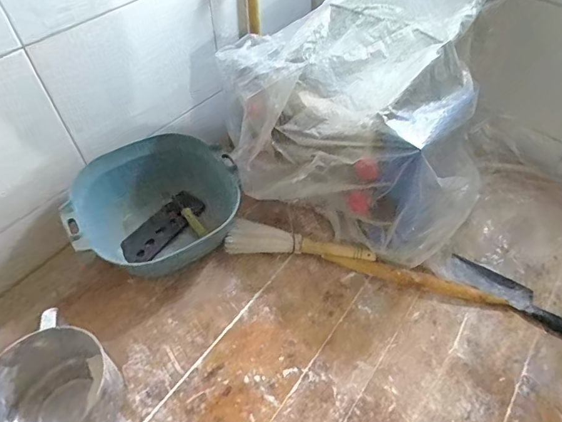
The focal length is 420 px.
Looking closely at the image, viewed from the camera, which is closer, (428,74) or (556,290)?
(428,74)

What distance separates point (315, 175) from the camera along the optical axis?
0.601 m

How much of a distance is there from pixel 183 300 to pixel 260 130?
29.7 cm

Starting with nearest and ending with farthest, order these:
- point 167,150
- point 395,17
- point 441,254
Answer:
point 395,17
point 441,254
point 167,150

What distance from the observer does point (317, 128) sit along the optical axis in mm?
610

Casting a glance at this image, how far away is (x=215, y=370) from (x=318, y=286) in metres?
0.198

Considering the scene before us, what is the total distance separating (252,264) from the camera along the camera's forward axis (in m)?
0.720

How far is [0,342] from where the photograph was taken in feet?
2.091

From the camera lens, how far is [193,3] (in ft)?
2.446

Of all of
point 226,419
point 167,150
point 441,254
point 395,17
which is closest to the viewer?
point 226,419

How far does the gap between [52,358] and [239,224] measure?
32.0 centimetres

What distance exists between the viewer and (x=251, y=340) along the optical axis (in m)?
0.630

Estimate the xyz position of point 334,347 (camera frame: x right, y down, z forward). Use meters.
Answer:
(0.080, 0.202, 0.620)

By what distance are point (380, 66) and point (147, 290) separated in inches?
20.06

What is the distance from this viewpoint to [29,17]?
56.6 cm

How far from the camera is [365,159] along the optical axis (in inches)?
22.28

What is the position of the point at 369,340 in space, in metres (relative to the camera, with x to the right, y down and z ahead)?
(0.134, 0.194, 0.627)

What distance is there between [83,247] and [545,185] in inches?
32.56

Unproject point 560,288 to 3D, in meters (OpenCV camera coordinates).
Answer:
(0.465, 0.129, 0.665)

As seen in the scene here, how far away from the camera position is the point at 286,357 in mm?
614

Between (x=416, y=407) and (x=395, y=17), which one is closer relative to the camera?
(x=416, y=407)

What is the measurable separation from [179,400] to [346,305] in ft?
0.895
